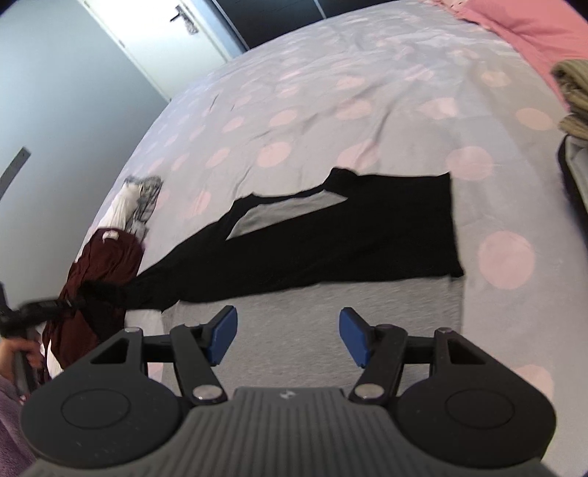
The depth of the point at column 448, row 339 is 7.8 centimetres.
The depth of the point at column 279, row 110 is 61.8 centimetres.
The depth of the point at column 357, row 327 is 10.0 centimetres.
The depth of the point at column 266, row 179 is 48.0 centimetres.
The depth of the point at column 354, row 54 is 64.4 centimetres.
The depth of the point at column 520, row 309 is 19.9 centimetres.
